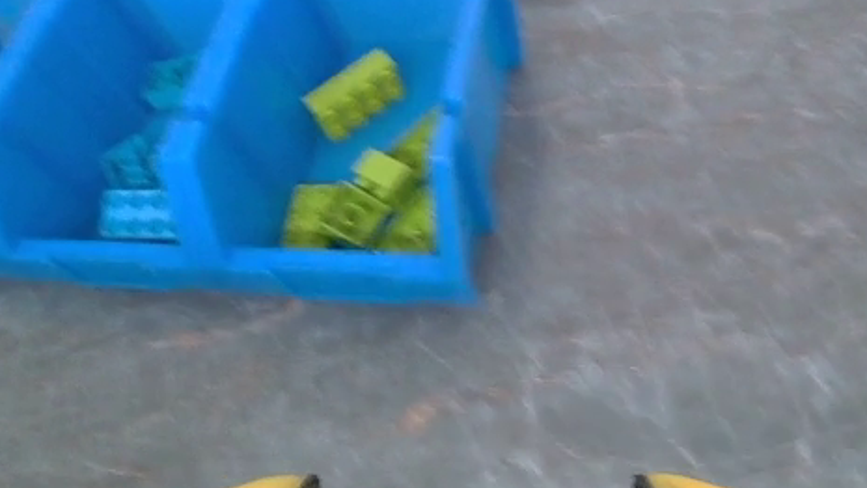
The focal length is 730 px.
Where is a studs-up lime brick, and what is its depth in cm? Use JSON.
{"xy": [368, 82], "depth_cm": 49.7}
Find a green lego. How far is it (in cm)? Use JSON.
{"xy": [381, 176], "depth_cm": 44.8}
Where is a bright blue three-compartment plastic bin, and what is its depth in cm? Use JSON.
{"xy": [15, 45], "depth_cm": 46.6}
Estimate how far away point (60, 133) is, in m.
0.484
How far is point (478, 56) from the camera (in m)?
0.431
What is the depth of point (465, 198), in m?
0.411
